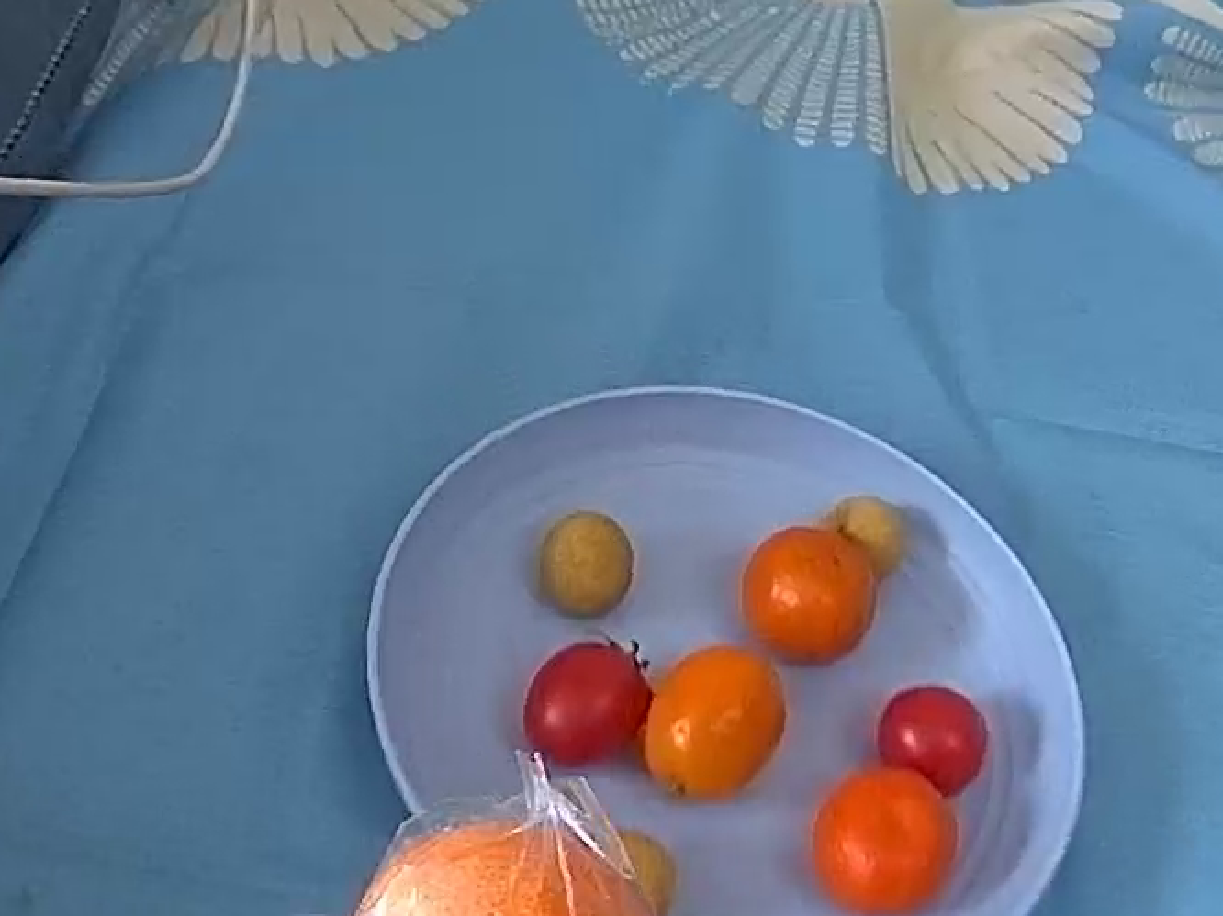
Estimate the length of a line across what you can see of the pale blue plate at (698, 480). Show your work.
Real size ≈ 19.4 cm
Opposite edges: (417, 502), (1064, 849)
Size in pixels = √((1064 − 417)² + (849 − 502)²) = 734 px
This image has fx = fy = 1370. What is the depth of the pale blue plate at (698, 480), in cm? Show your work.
Distance = focal length × real size / size in pixels = 1370 × 19.4 / 734 = 36.2 cm
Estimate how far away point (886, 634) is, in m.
0.381
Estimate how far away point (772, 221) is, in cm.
47.5
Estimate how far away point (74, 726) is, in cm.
34.1
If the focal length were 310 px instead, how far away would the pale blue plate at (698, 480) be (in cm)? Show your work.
Distance = focal length × real size / size in pixels = 310 × 19.4 / 734 = 8.2 cm
